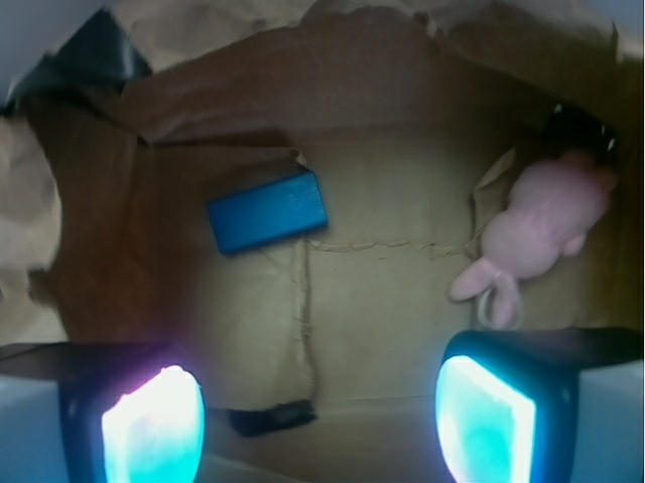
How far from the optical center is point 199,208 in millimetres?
216

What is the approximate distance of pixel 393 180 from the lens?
21.5cm

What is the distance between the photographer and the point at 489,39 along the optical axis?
12.1 centimetres

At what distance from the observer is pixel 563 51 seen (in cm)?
10.8

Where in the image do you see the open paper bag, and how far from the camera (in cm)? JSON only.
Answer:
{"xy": [333, 60], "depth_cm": 16.5}

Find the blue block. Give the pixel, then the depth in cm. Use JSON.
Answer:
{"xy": [269, 210], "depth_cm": 20.5}

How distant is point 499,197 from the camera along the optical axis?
19.9 cm

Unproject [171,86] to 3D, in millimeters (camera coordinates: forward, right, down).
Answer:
(150, -63, -74)

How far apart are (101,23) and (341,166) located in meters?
0.154

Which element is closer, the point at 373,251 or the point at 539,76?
the point at 539,76

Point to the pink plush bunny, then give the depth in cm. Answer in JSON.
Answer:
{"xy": [538, 231], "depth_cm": 16.7}

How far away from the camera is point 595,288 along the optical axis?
7.95 inches

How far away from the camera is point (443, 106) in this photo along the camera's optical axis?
0.199 m

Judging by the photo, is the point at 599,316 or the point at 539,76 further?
the point at 599,316

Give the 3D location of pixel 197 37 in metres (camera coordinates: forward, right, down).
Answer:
(0.096, -0.033, -0.063)

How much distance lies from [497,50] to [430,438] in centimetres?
21.1

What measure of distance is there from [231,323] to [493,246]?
164 millimetres

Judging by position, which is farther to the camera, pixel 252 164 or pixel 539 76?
pixel 252 164

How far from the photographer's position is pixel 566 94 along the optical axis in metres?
0.138

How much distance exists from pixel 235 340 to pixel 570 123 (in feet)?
0.818
